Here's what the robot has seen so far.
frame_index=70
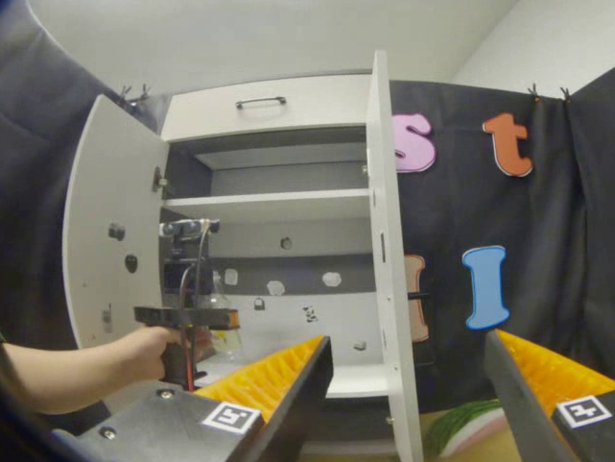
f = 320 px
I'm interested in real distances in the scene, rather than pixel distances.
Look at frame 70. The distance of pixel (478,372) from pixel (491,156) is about eighty-eight centimetres.
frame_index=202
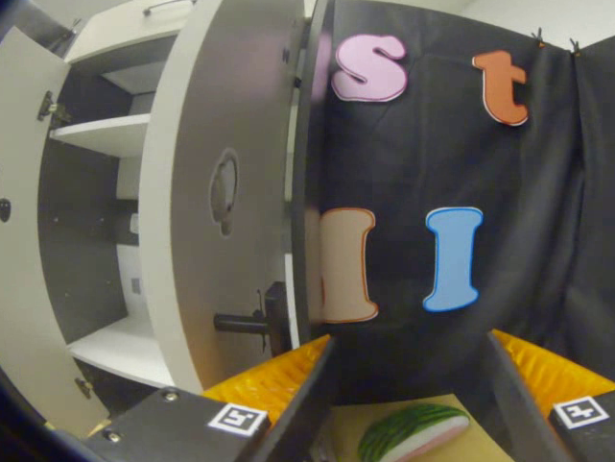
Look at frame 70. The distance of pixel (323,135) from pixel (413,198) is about forty-one centimetres.
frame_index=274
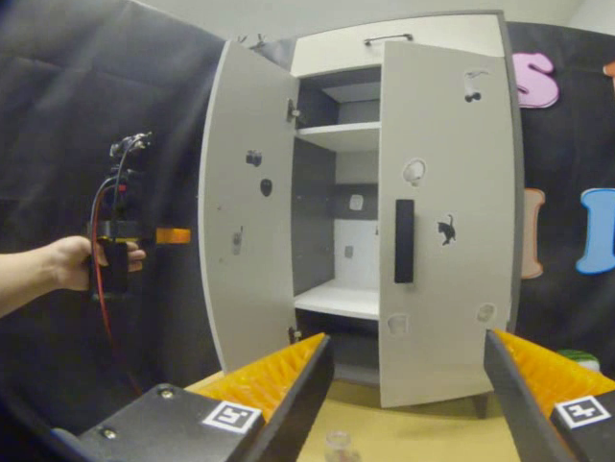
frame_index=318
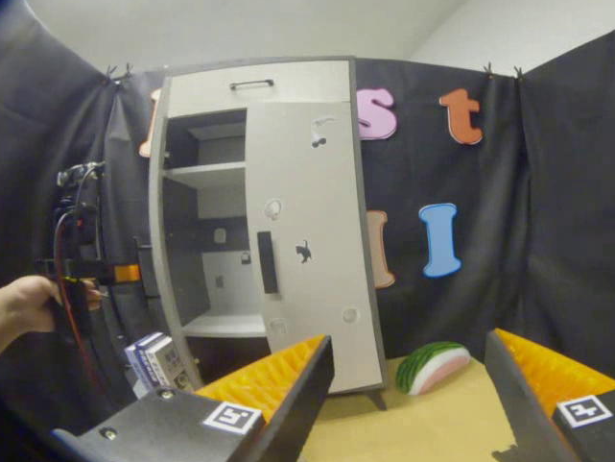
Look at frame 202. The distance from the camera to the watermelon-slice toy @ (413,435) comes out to fifty-one centimetres.
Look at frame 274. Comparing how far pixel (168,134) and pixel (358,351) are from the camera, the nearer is pixel (358,351).
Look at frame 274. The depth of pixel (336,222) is ninety-seven centimetres.
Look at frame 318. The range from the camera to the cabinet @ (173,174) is seventy-five centimetres.
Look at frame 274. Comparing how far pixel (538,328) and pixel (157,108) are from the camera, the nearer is pixel (538,328).
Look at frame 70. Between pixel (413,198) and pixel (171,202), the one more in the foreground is pixel (171,202).
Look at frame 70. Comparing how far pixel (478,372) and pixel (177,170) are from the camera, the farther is pixel (478,372).
